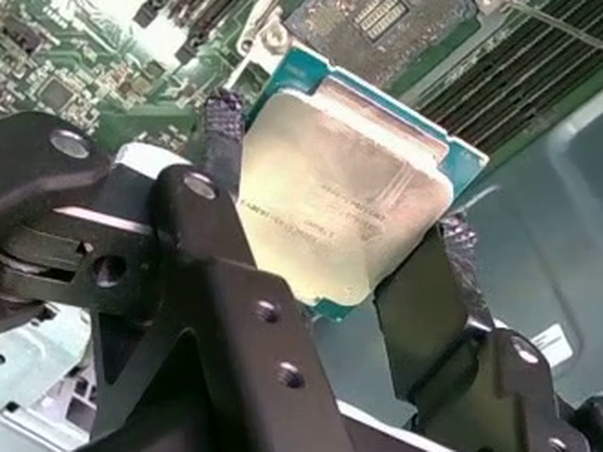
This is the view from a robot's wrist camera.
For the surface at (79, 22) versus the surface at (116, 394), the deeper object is the surface at (79, 22).
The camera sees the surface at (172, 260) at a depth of 10 cm.
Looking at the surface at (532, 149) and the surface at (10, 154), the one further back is the surface at (532, 149).
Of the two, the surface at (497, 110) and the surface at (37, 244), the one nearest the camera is the surface at (37, 244).
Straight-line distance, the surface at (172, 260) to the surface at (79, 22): 23 cm.
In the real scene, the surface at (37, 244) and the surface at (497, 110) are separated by 25 cm, point to point.
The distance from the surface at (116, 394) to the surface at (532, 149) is 26 cm.
